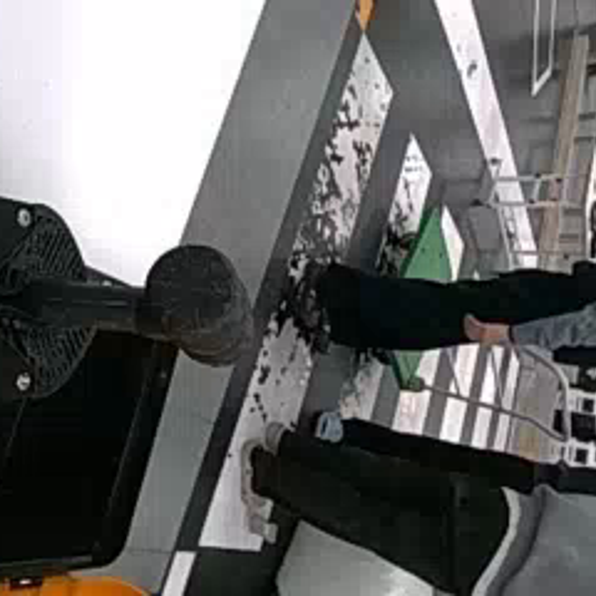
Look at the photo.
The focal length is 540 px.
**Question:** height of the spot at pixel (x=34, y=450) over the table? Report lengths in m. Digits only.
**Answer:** 0.029

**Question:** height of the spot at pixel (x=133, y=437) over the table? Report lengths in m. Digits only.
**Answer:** 0.131

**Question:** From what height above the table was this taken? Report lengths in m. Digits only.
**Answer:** 0.414

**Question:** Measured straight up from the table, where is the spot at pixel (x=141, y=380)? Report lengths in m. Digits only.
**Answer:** 0.126

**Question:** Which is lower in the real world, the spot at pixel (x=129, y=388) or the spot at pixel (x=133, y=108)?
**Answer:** spot at pixel (x=133, y=108)

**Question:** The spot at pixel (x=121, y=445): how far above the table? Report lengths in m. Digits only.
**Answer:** 0.123

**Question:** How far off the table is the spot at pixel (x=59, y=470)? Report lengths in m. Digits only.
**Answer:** 0.066

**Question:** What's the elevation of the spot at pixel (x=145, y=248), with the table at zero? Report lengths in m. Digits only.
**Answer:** 0.000

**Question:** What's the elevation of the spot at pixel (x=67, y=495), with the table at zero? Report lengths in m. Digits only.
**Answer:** 0.083

